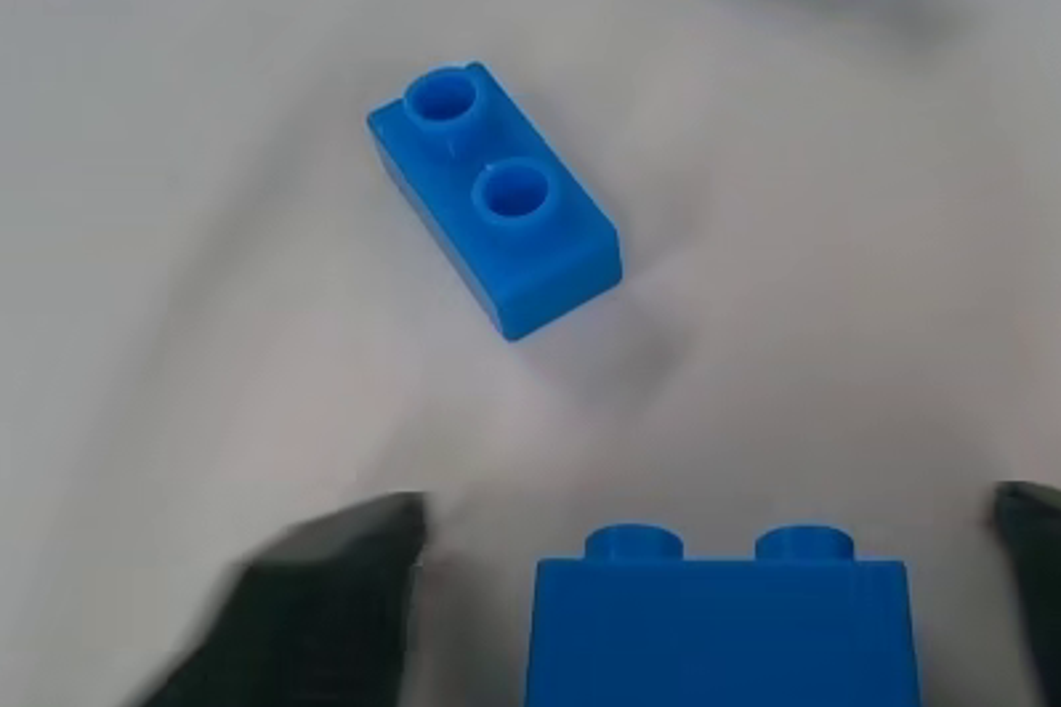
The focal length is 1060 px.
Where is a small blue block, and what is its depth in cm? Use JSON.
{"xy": [514, 224], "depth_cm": 11.4}
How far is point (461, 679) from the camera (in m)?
0.103
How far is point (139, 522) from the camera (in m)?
0.113
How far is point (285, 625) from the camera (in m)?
0.071
